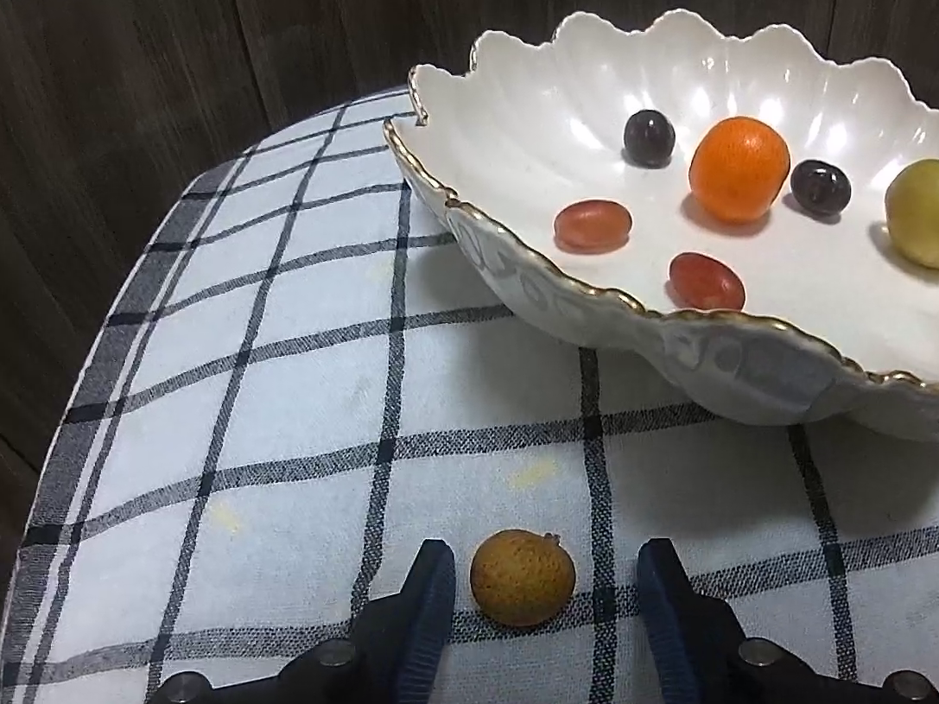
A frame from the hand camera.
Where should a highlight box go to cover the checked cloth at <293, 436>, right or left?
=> Left
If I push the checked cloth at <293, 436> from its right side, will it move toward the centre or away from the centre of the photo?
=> Away from the centre
